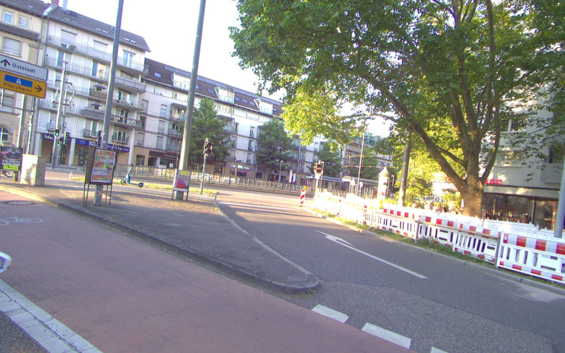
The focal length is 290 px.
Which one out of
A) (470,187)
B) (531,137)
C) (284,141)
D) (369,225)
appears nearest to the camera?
(369,225)

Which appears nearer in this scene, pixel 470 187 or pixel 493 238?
pixel 493 238

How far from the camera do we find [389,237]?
10.9 m

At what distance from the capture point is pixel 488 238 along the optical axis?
27.5 ft

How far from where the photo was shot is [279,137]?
58535mm

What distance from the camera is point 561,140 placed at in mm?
21324

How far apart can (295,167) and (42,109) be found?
46141 mm

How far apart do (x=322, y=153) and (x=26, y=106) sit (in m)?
52.3

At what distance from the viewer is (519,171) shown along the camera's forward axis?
23.5 m

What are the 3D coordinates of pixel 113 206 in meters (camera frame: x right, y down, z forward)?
(-4.91, 0.60, 8.39)

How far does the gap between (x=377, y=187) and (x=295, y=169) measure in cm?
2418

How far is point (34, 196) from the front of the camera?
329 inches

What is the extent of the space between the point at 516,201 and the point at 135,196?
1509 inches

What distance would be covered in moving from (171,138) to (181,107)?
579cm

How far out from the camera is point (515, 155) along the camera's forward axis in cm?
2039

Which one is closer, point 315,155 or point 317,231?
point 317,231

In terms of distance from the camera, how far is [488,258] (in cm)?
825

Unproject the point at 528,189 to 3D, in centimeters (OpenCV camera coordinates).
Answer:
(1810, 37, 2142)

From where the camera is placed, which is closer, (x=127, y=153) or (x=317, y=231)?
(x=317, y=231)

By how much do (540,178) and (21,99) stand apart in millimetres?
57080

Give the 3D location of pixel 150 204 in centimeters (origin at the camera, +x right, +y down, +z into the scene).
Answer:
(-450, 67, 982)

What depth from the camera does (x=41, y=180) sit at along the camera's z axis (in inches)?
409

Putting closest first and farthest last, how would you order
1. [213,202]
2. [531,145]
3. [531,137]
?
[213,202], [531,137], [531,145]
